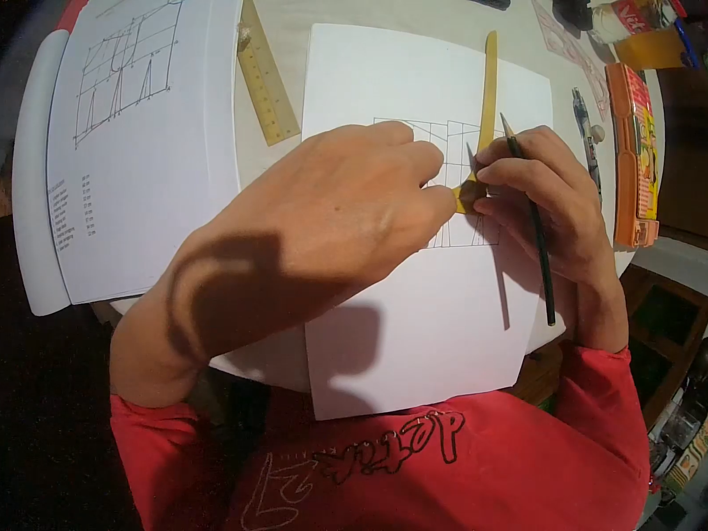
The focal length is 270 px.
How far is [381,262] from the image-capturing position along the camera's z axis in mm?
110

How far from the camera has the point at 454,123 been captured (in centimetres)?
17.5

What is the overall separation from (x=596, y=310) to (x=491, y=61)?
0.843 ft

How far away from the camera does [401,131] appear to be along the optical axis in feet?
0.43

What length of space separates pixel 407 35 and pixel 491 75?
0.08 meters

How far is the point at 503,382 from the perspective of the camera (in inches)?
9.80

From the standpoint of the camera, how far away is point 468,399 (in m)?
0.24

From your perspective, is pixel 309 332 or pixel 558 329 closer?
pixel 309 332

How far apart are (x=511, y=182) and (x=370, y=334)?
152mm

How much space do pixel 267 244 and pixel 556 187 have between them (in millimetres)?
157

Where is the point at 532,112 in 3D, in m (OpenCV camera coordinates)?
(0.156, -0.137, 0.174)

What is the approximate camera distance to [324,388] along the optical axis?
0.22m

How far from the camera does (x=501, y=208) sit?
0.590 ft

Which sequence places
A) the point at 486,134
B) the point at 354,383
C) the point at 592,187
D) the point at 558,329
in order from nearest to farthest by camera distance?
the point at 592,187 < the point at 486,134 < the point at 354,383 < the point at 558,329

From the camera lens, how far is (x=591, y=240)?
0.425 feet

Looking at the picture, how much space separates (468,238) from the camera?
7.91 inches

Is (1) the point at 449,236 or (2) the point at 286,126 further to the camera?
(1) the point at 449,236

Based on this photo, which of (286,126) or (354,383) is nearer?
(286,126)

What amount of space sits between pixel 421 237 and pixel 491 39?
0.685 ft

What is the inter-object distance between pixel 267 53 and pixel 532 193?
20.4 centimetres

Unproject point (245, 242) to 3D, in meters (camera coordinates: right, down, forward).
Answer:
(-0.041, -0.008, 0.096)

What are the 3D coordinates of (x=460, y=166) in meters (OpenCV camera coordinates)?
(0.079, -0.075, 0.184)

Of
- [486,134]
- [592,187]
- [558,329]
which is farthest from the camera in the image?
[558,329]
